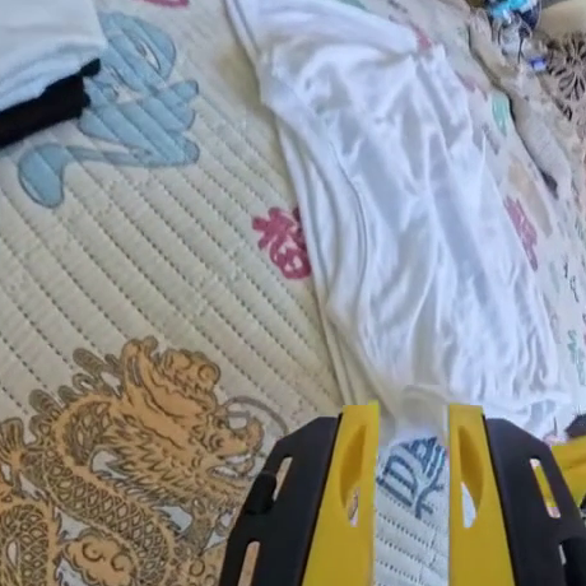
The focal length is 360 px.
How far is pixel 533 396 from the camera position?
1.115 ft

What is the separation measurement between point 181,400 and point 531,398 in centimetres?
37.7

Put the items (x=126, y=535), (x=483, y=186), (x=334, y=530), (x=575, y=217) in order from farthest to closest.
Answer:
(x=575, y=217)
(x=483, y=186)
(x=126, y=535)
(x=334, y=530)

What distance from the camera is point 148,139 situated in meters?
0.214

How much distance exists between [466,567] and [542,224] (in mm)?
742

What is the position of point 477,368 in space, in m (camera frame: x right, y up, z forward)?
(0.165, -0.064, 0.288)

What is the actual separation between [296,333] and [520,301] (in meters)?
0.344

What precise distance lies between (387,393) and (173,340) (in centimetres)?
13.2

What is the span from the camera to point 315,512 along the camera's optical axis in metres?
0.072

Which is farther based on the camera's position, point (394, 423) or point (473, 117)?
point (473, 117)

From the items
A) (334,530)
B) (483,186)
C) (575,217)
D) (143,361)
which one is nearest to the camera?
(334,530)

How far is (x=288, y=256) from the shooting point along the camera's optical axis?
227 millimetres

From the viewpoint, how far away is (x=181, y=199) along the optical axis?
209mm

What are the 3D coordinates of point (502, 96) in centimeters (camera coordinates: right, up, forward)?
(45.2, 52.1, 73.2)

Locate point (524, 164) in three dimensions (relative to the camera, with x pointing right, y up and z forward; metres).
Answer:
(0.483, 0.324, 0.684)

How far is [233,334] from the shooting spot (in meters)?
0.194

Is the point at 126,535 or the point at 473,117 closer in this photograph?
the point at 126,535

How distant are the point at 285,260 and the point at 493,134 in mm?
602

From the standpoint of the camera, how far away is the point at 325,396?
207mm

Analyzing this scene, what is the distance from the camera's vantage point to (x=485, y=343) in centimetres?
31.4

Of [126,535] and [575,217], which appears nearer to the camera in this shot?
[126,535]

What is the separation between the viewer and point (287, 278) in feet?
0.731

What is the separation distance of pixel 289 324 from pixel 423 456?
13.6 centimetres
